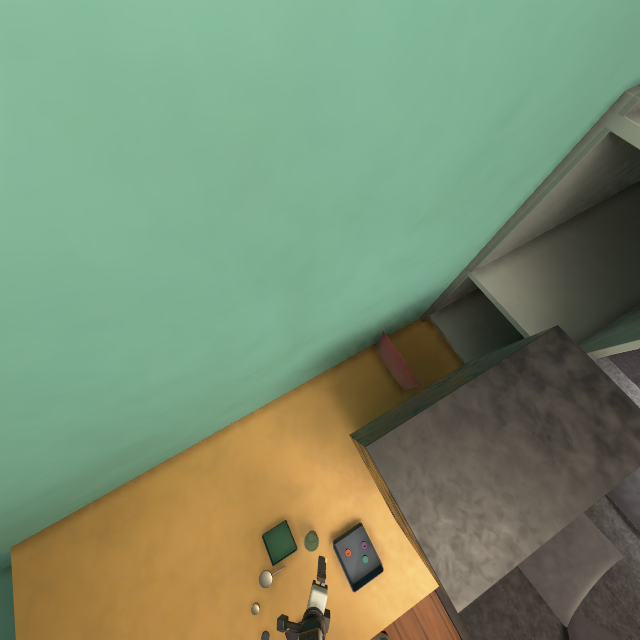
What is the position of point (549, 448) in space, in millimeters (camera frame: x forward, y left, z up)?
(561, -516, -289)

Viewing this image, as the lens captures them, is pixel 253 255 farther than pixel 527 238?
No

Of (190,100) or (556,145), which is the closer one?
(190,100)

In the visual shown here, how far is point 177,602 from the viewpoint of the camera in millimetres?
973

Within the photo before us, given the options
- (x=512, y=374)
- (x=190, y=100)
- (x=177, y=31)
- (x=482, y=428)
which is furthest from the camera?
(x=512, y=374)

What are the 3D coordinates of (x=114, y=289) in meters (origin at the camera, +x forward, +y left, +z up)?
(0.249, 0.206, 0.031)

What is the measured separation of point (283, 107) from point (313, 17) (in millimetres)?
50

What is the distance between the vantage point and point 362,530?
103.2 cm

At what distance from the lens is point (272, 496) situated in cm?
109.2

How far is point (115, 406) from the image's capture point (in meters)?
0.46

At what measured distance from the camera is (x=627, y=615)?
135.6cm

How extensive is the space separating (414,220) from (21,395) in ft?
2.01

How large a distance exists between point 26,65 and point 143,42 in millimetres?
55

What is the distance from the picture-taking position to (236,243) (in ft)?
0.91

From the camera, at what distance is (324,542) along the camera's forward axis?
3.372 feet

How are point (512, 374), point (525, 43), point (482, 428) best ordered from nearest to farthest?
point (525, 43) → point (482, 428) → point (512, 374)

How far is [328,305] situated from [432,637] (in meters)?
2.31

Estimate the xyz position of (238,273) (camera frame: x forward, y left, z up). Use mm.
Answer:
(322, 105, 60)

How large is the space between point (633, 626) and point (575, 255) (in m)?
2.07

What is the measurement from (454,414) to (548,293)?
24.58 inches

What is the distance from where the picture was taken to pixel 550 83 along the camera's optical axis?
1.035 ft

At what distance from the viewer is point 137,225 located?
20.9 cm

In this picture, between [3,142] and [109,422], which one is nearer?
[3,142]
